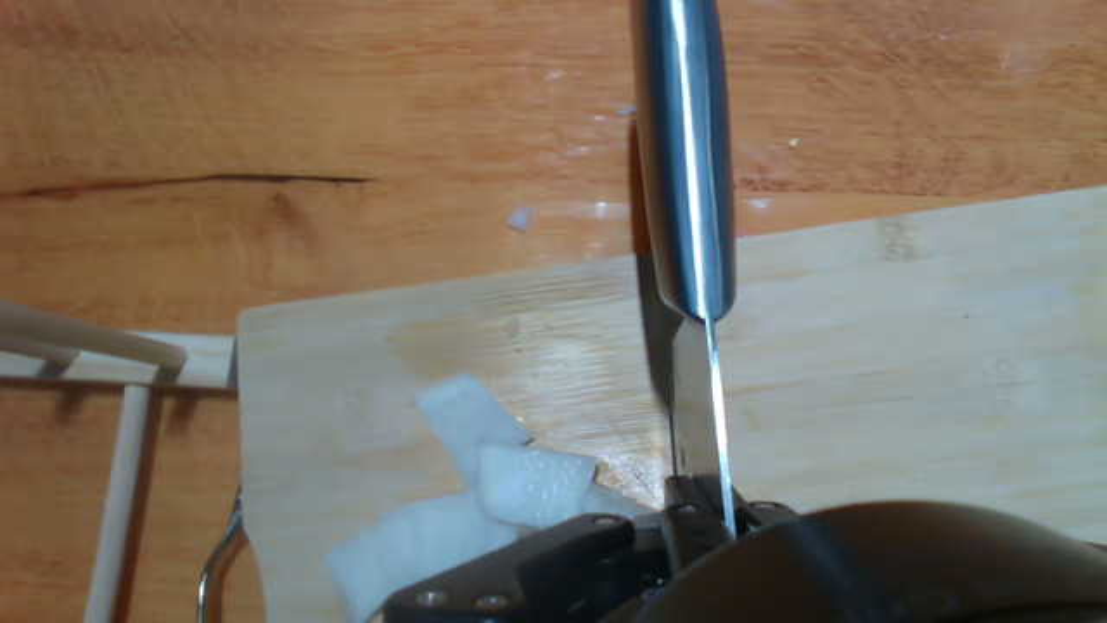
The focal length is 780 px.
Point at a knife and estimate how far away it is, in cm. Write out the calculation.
Pixel: (701, 234)
Endpoints: (657, 268), (734, 264)
Size in the image = √((734 − 657)² + (268 − 264)²) = 77 px
True size ≈ 1.8 cm
Depth = focal length × true size ÷ size in the image = 780 × 1.8 ÷ 77 = 18.2 cm
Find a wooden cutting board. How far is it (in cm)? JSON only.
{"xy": [912, 329], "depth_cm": 26.7}
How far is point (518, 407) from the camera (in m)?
0.27
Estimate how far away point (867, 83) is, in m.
0.30
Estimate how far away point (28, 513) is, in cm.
29.9
